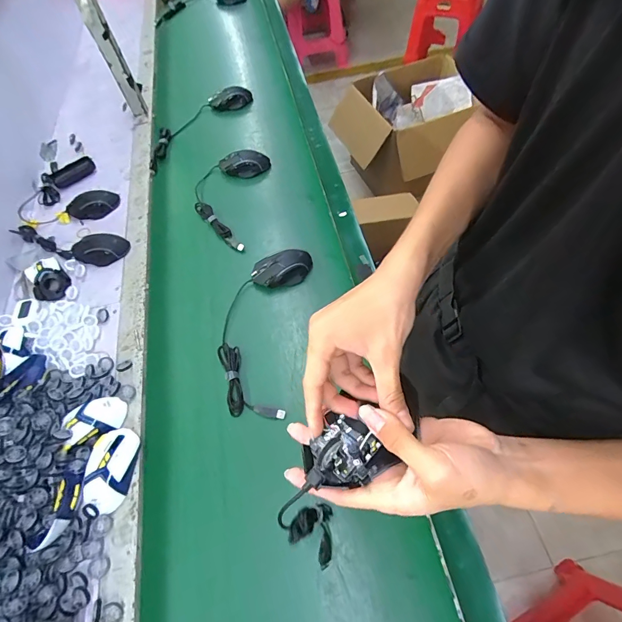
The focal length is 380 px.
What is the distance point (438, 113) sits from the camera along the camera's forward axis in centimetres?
164.6

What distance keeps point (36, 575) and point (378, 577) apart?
0.446m

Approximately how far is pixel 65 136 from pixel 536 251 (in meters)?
1.158

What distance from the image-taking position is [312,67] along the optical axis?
224.5 centimetres

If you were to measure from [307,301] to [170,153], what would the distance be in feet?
1.893

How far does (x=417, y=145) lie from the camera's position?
4.560ft

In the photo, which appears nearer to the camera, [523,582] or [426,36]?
[523,582]

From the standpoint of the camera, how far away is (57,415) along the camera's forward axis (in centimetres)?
59.5

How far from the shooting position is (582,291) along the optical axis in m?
0.244

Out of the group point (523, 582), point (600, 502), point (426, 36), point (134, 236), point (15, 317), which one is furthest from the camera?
point (426, 36)

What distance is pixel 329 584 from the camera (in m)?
0.479

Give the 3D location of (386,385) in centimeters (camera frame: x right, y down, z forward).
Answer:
(5.8, 5.7, 28.8)

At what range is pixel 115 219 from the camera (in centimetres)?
84.9

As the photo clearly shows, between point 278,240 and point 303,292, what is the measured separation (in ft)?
0.439

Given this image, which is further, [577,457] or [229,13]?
[229,13]

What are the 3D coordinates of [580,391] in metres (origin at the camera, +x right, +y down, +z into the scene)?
(0.212, 0.063, 0.296)

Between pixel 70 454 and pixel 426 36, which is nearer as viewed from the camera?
pixel 70 454

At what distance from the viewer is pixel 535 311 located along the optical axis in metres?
0.277

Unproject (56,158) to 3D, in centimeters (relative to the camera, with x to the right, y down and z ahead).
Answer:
(-65.6, -39.2, 96.9)

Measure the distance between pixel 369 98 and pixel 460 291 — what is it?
4.818 feet

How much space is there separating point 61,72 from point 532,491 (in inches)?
59.58

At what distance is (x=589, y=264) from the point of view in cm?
23.1

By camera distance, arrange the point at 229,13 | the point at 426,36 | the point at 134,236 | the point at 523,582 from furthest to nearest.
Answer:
the point at 426,36, the point at 229,13, the point at 523,582, the point at 134,236
